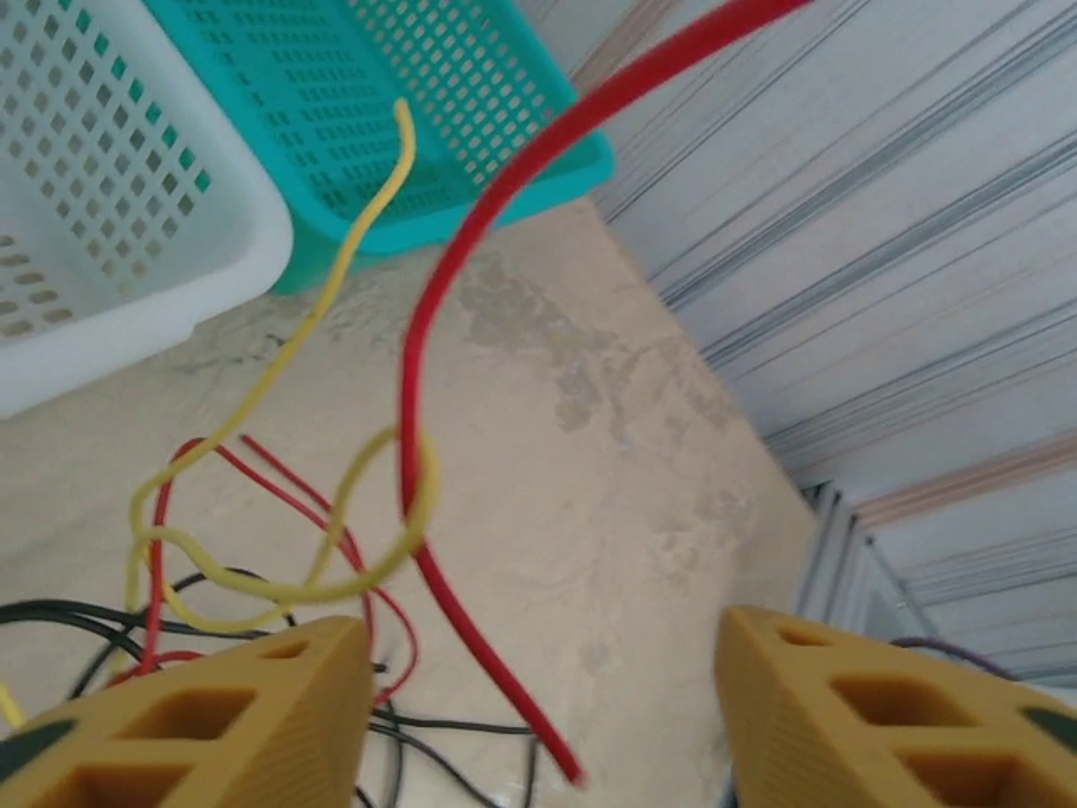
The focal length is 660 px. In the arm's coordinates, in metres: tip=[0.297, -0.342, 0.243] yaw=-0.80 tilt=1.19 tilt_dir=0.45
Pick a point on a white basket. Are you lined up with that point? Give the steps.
White basket: at (143, 223)
Where the gripper would land if lowered straight down: (158, 770)
Gap right in the picture: about -0.078 m
Gap up in the picture: about 0.183 m
Picture right, in the arm's axes = (cos(yaw), sin(yaw)) = (cos(-0.80), sin(-0.80)) = (0.697, -0.717)
Picture up, in the arm's axes = (-sin(yaw), cos(yaw)) = (0.717, 0.697)
Move = gap right * picture right + gap up * picture up = -0.078 * (0.697, -0.717) + 0.183 * (0.717, 0.697) = (0.077, 0.183) m
Goal = tip + move = (0.297, -0.342) + (0.077, 0.183) = (0.374, -0.159) m
Length of the move = sqrt(0.077^2 + 0.183^2) = 0.199 m
Lined up (within 0.02 m)? 0.199 >= 0.02, so no
